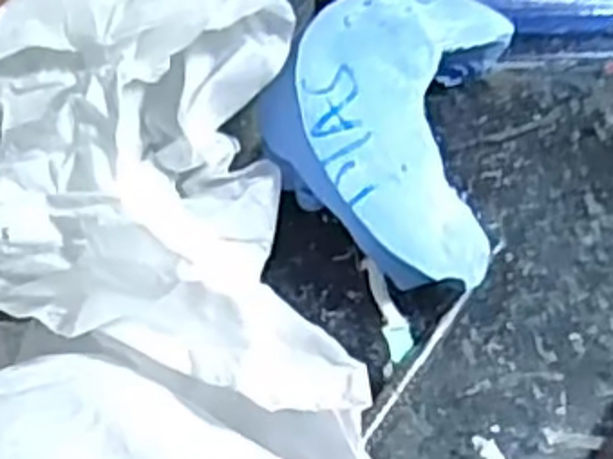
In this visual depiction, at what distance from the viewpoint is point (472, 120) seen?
24.3cm

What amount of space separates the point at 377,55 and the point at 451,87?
0.124 feet

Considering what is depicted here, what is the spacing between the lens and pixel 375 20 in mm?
217

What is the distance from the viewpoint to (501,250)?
225mm

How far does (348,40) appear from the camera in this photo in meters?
0.21

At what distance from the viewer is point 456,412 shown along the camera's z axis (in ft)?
0.67

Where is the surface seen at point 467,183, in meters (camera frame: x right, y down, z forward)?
(0.035, -0.010, 0.234)

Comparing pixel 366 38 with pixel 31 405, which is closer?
pixel 31 405

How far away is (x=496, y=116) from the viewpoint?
24.4 cm

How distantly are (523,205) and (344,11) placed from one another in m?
0.06

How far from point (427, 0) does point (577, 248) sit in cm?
6.2

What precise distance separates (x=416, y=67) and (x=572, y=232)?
0.05 metres

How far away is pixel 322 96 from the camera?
203 millimetres

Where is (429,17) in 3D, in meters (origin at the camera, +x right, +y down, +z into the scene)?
(0.025, -0.044, 0.222)

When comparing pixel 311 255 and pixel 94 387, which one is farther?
pixel 311 255

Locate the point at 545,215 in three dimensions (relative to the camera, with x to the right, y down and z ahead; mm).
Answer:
(51, -2, 233)

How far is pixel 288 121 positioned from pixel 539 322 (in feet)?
0.22

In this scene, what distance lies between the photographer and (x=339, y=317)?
0.694 ft

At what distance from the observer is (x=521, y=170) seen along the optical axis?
9.35 inches
